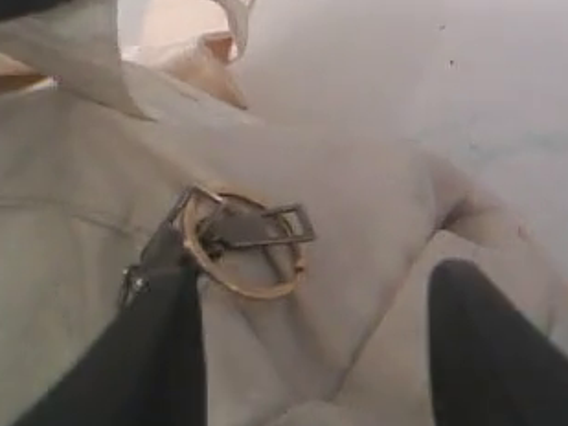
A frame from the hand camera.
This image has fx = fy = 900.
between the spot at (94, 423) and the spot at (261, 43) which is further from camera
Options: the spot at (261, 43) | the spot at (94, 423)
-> the spot at (261, 43)
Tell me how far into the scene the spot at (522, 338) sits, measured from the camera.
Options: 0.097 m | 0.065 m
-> 0.097 m
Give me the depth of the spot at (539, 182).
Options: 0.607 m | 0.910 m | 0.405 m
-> 0.405 m
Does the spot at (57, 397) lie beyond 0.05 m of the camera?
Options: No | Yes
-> Yes
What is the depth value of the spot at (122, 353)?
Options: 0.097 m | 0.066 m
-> 0.097 m
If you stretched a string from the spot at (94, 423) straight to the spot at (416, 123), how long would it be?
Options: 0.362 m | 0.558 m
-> 0.362 m
